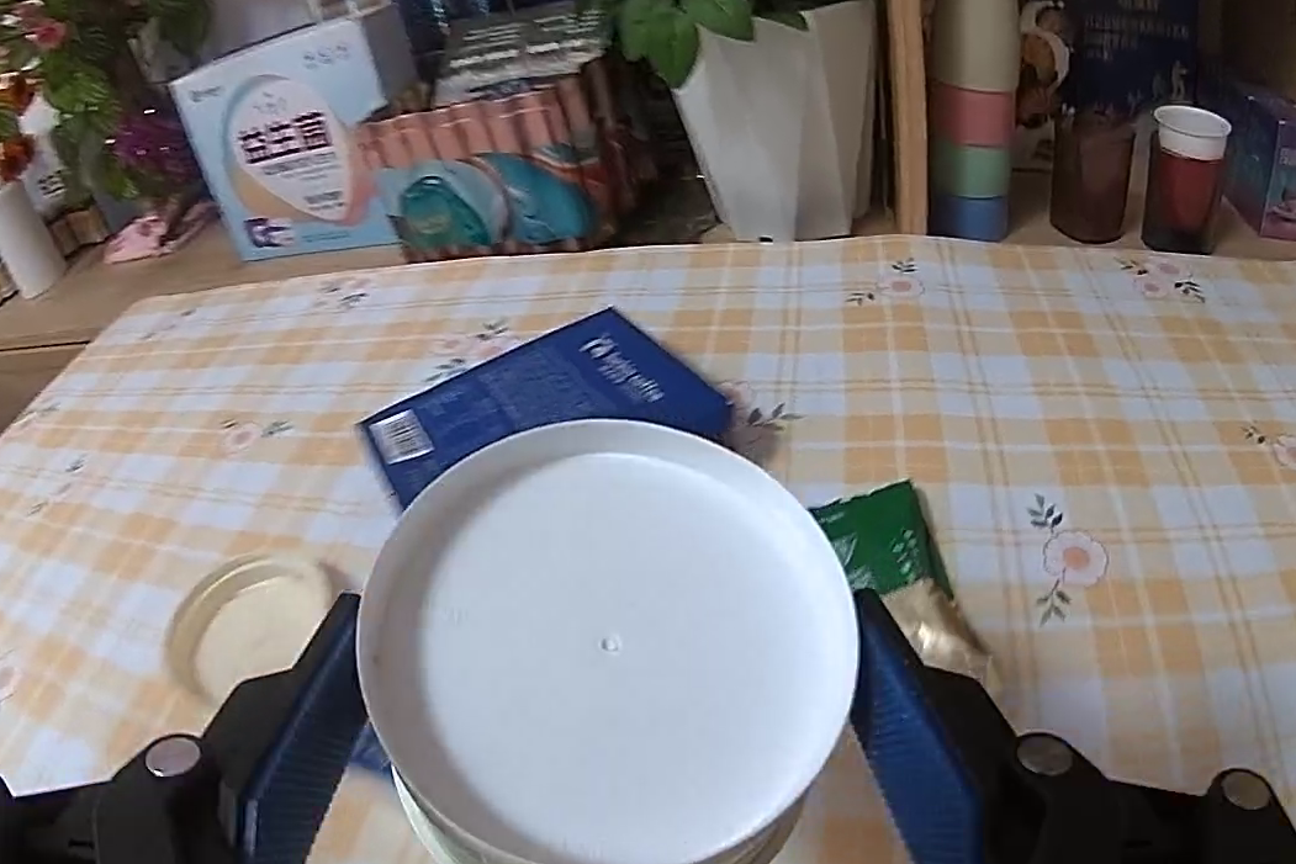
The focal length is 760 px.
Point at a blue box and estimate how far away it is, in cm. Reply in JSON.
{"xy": [597, 365], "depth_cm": 37.5}
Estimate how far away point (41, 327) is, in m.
0.89
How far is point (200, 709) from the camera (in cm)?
29.4
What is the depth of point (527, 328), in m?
0.50
